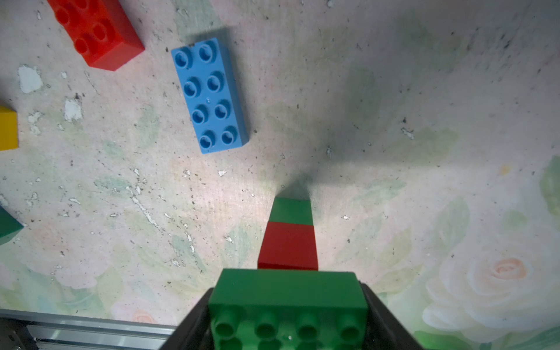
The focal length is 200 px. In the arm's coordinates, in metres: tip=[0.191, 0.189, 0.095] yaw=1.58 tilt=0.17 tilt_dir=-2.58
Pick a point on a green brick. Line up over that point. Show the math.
Green brick: pixel (288, 291)
Spot straight below the gripper: (283, 292)
Offset right in the image ~ 0.003 m
Offset up in the image ~ 0.015 m
Image right, in the arm's axes = (cos(yaw), sin(yaw)) = (cos(1.58), sin(1.58)) = (-0.009, 1.000)
Image up, in the arm's axes = (-sin(yaw), cos(yaw)) = (-1.000, -0.009)
Move = offset right * image right + offset up * image up = 0.003 * (-0.009, 1.000) + 0.015 * (-1.000, -0.009) = (-0.015, 0.003) m
Target = tip + move = (0.191, 0.189) + (-0.015, 0.003) = (0.176, 0.192) m
Distance to move = sqrt((-0.015)**2 + 0.003**2) = 0.015 m
Lined up already (within 0.02 m)? 0.015 < 0.02, so yes
